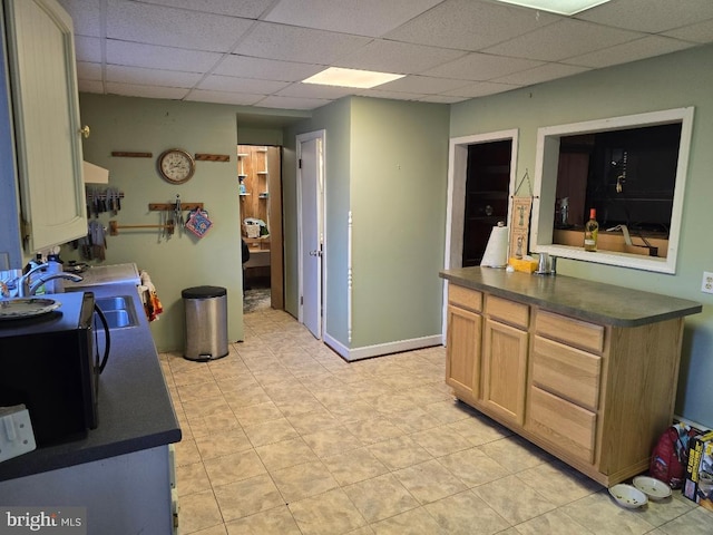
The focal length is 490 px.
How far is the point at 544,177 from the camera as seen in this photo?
11.5ft

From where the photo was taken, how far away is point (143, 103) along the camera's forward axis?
13.6ft

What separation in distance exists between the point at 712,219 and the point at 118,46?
3.23 metres

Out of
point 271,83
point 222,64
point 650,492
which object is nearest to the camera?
point 650,492

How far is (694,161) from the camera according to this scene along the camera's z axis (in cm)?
260

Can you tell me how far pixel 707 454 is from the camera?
2.36 m

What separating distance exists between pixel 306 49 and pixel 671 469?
9.53ft

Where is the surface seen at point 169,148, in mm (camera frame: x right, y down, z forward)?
(-1639, -1042, 4305)

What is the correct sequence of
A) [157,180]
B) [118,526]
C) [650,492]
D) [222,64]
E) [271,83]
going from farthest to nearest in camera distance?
[157,180], [271,83], [222,64], [650,492], [118,526]

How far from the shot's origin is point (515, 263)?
356cm

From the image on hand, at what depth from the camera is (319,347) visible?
15.6 feet

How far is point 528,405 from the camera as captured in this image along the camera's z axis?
2.86 meters

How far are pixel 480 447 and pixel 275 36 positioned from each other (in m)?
2.55

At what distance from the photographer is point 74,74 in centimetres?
177

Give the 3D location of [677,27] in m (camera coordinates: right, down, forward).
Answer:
(1.46, -1.09, 2.22)

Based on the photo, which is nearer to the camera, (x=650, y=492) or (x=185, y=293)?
(x=650, y=492)

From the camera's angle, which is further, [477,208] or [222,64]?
[477,208]

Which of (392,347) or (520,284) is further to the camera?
(392,347)

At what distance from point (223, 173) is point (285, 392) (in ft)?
6.99

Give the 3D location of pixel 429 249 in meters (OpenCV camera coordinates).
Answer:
(0.69, -0.17, 4.60)

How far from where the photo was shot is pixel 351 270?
4.27 metres

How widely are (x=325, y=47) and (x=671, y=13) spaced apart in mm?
1571

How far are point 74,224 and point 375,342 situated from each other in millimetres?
3092
